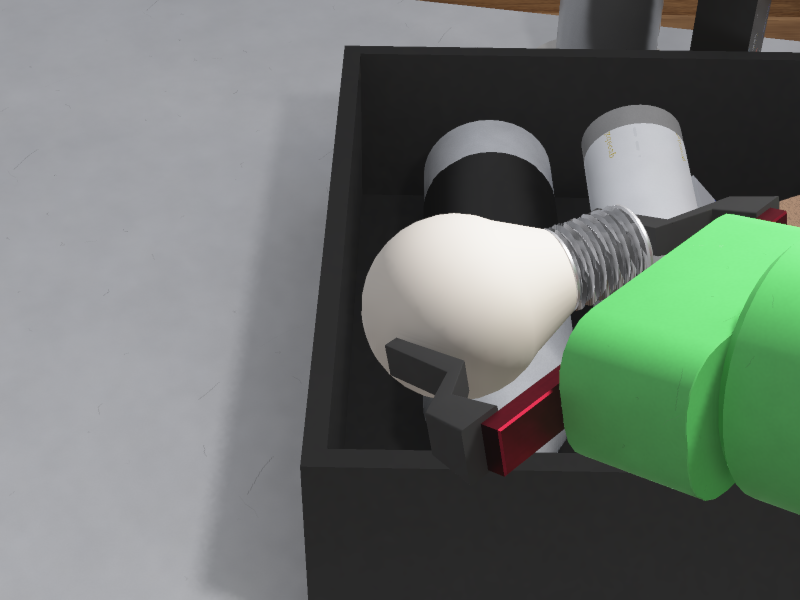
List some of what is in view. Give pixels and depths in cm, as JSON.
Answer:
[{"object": "bulb", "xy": [496, 286], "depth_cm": 32.9}]

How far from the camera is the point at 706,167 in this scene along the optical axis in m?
0.929

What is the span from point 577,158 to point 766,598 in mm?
393

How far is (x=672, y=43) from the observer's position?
114.4cm

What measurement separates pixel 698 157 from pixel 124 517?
48.4cm

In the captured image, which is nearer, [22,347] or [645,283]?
[645,283]

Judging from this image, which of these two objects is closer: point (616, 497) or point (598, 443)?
point (598, 443)

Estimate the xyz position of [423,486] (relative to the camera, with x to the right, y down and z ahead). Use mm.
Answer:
(11, 85, 580)

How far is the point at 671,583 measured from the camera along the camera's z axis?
621 mm

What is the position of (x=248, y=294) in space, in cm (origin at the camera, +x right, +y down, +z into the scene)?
(-10.3, -0.4, 86.0)

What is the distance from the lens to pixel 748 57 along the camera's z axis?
87.5 centimetres

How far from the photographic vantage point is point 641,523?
59.4 centimetres

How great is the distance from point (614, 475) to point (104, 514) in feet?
0.973

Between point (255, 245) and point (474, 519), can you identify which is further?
point (255, 245)

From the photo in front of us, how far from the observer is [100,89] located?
107.2 centimetres

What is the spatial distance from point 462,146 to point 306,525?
1.080 ft

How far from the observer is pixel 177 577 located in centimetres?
67.4

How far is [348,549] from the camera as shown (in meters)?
0.609
